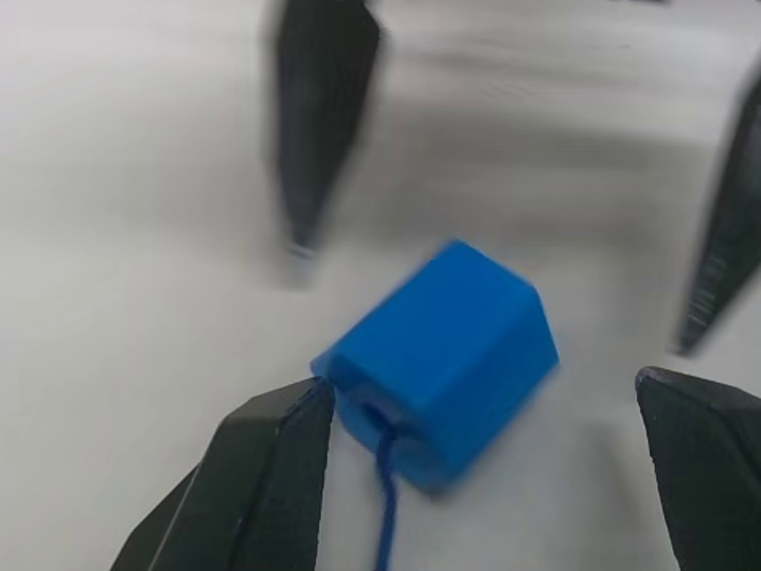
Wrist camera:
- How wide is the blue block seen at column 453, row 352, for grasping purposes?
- 1.5 inches
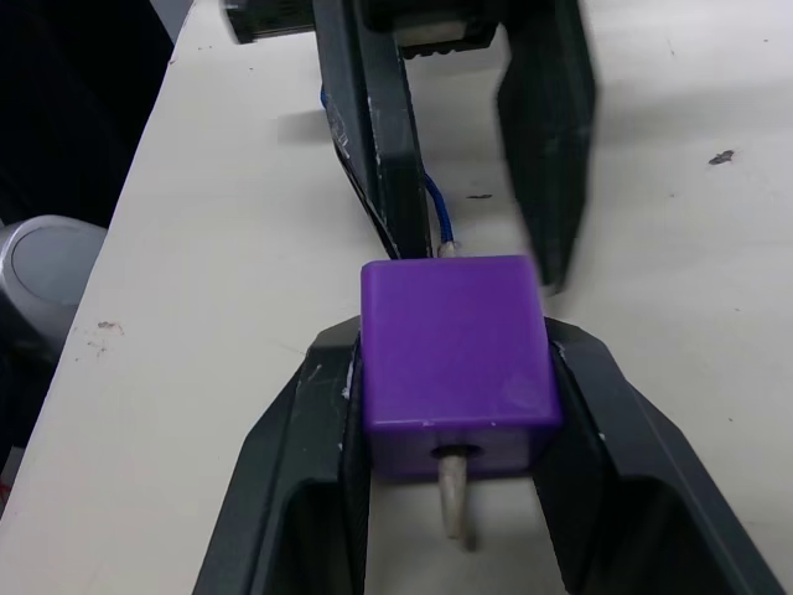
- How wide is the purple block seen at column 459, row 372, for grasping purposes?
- 1.1 inches
